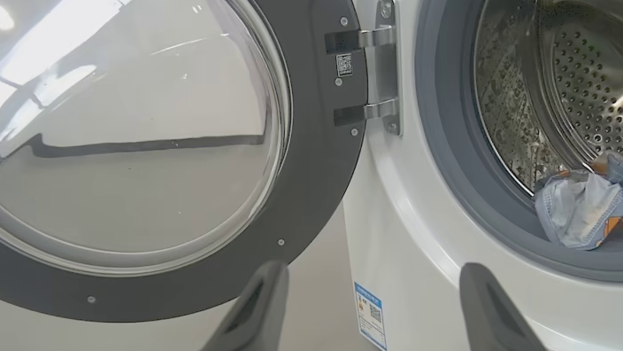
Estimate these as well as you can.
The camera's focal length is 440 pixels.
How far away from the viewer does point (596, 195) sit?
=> 39.1 cm, roughly.
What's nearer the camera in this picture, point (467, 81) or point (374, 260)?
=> Going with point (467, 81).
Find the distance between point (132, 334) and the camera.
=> That's 79.1 cm.
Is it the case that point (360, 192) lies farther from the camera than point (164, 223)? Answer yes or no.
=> Yes.
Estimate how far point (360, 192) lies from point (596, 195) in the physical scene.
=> Approximately 28.6 cm.
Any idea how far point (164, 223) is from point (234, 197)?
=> approx 7.4 cm
